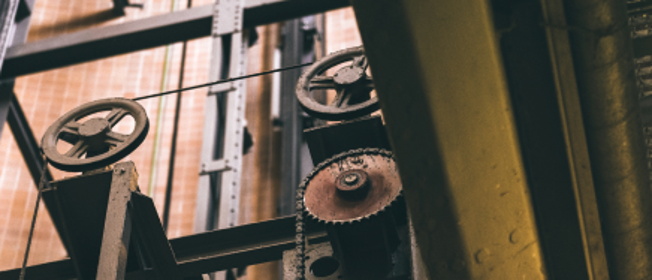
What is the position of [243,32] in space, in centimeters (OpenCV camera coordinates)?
(-96, -125, 981)

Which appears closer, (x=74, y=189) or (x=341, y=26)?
(x=74, y=189)

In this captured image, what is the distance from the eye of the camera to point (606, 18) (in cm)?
265

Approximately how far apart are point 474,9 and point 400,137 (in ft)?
1.64

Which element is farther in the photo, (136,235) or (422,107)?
(136,235)

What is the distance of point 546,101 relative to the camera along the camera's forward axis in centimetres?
301

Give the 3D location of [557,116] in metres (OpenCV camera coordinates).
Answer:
(0.83, -0.09, 3.02)

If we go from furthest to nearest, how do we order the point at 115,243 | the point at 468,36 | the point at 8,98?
the point at 8,98
the point at 115,243
the point at 468,36

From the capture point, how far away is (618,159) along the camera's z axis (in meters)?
2.93

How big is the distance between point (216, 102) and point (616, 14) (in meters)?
6.66

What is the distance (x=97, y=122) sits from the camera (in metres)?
5.35

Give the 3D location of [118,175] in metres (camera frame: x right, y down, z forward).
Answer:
(-1.14, 0.20, 4.65)

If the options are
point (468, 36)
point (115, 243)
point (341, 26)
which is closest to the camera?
point (468, 36)

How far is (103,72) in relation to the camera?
11914 mm

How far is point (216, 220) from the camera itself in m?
8.77

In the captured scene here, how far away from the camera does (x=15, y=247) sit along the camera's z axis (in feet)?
33.8

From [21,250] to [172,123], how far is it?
2.49 metres

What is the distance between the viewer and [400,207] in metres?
4.56

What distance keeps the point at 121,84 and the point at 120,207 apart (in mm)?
7566

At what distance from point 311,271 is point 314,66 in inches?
58.2

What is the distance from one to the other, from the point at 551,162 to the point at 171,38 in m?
7.68

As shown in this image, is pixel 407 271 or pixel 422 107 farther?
pixel 407 271

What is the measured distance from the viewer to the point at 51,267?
530 centimetres
